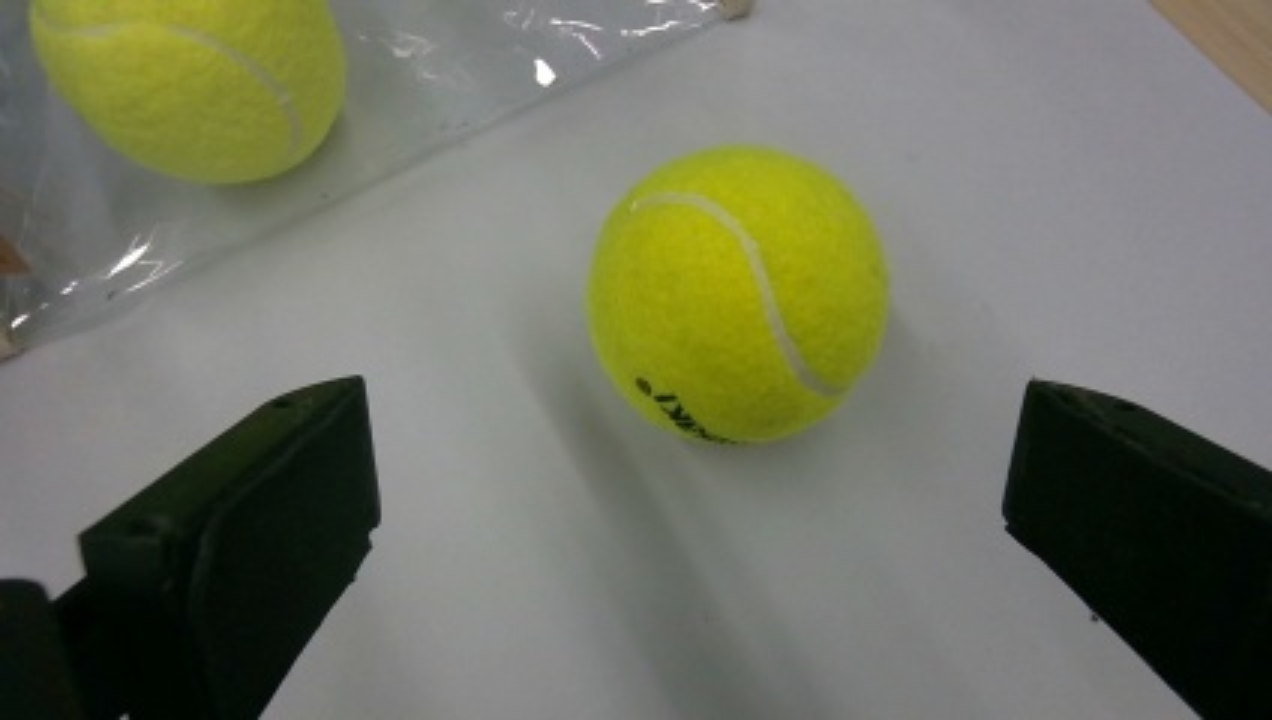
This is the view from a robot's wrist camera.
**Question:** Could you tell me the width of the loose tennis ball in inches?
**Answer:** Roughly 2.4 inches

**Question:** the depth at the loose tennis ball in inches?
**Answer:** Roughly 4.7 inches

